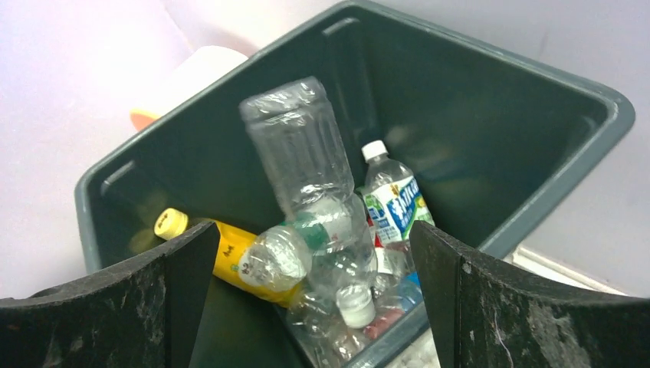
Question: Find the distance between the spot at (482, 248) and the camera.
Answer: approx. 15.6 centimeters

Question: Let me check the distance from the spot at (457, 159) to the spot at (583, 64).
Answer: approx. 12.6 centimeters

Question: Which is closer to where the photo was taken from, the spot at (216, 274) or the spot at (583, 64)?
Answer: the spot at (583, 64)

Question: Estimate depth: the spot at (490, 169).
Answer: approx. 30.5 centimeters

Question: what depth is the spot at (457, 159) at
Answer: approx. 33.9 centimeters

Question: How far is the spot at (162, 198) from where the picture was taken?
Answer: approx. 32.7 centimeters

